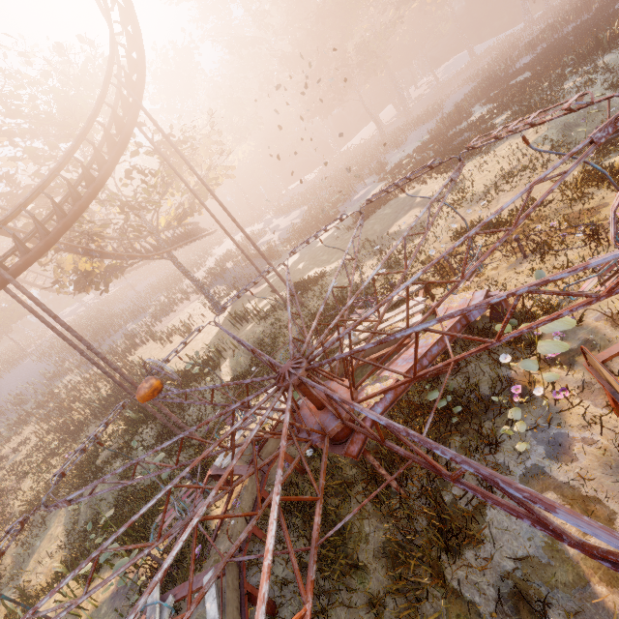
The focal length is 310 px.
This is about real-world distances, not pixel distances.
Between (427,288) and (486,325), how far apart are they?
2.50 m

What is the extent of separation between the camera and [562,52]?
21719 millimetres

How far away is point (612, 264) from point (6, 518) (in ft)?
89.0

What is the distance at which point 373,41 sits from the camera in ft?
154

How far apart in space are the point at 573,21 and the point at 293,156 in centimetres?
4492

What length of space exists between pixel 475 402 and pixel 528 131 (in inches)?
580

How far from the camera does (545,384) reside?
5582 mm

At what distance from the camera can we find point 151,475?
16.7ft

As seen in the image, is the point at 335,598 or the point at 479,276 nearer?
the point at 335,598

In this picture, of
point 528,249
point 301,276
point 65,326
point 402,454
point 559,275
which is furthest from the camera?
point 301,276

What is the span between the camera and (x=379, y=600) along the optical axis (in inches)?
187

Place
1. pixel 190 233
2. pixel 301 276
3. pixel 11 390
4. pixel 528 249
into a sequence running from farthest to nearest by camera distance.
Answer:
pixel 11 390 > pixel 190 233 > pixel 301 276 > pixel 528 249

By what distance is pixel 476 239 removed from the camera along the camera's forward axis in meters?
11.3

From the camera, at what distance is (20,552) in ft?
45.4

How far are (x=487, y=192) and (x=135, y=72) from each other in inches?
607

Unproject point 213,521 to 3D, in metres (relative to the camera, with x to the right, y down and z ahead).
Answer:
(-2.79, 6.15, 8.97)

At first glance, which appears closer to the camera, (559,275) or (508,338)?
(559,275)

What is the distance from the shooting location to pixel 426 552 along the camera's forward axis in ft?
14.7

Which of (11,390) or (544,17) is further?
(544,17)

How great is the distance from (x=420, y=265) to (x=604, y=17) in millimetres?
27019

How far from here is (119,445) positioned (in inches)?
635

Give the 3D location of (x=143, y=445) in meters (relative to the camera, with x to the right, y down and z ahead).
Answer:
(-7.42, 6.08, 13.84)

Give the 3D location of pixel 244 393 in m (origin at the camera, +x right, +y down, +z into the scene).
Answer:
(-2.99, 3.83, 14.17)
